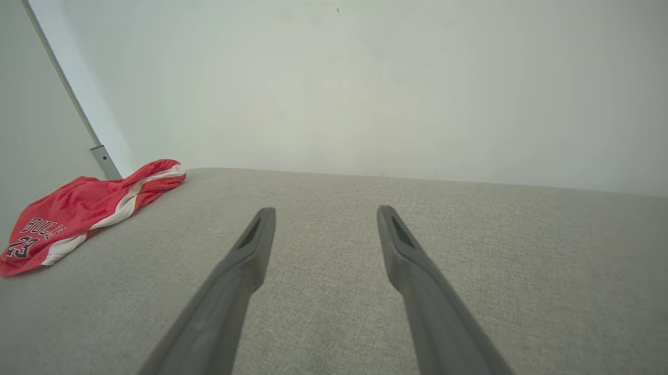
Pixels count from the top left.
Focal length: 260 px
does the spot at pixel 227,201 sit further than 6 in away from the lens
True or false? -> true
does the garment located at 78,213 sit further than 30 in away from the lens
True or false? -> false
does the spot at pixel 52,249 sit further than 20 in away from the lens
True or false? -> false
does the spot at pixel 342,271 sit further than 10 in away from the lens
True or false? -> false
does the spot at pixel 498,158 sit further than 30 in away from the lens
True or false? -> false
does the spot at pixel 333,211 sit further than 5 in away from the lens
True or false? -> true
